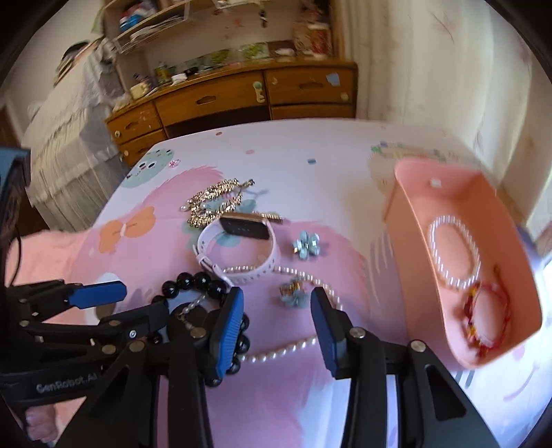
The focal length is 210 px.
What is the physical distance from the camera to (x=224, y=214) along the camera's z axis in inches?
6.88

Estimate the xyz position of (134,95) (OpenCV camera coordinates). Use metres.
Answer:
(-0.732, -0.728, 0.705)

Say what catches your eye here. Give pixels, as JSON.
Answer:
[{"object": "red bracelet", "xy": [486, 313]}, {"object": "pearl necklace", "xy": [286, 352]}, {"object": "orange-pink box", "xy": [459, 255]}]

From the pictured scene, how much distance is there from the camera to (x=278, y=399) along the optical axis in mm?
105

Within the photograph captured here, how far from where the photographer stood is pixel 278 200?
210 millimetres

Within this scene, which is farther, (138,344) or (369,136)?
(369,136)

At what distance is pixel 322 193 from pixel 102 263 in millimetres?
272

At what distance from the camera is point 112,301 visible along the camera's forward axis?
13.8 centimetres

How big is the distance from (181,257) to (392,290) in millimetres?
182

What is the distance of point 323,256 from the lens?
0.541ft

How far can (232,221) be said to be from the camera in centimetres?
17.2

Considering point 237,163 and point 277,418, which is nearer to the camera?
point 277,418

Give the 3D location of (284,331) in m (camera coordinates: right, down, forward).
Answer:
(0.005, 0.064, 0.134)

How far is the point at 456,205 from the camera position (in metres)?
0.174

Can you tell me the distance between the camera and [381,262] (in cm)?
15.4

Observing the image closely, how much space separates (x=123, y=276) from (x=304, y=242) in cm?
18.7

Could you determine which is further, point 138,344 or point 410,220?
point 410,220

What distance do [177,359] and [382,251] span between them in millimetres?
163
